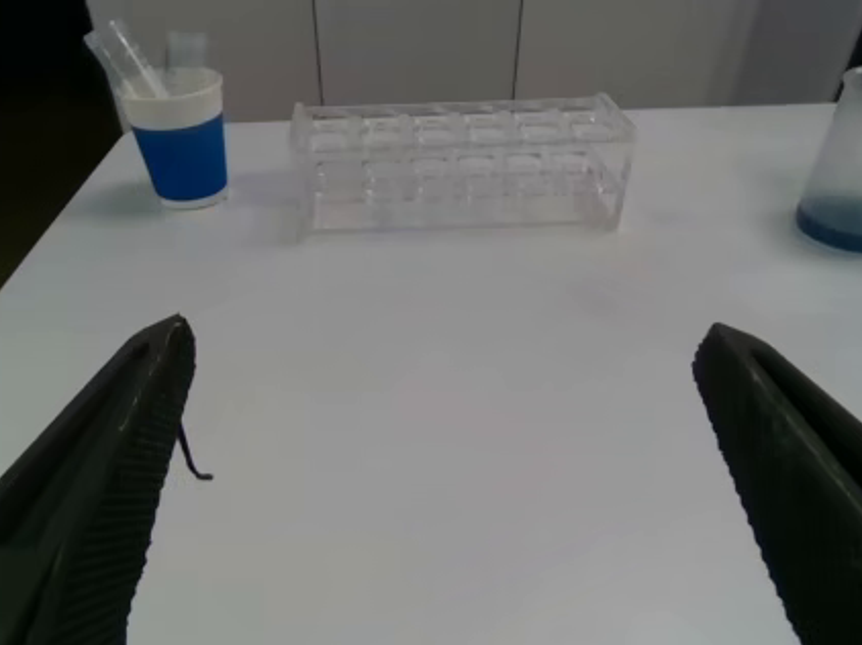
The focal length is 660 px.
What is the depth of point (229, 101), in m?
1.32
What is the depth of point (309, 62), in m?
1.32
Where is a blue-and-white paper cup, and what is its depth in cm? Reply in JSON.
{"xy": [174, 121], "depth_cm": 48.0}
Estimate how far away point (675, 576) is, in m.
0.27
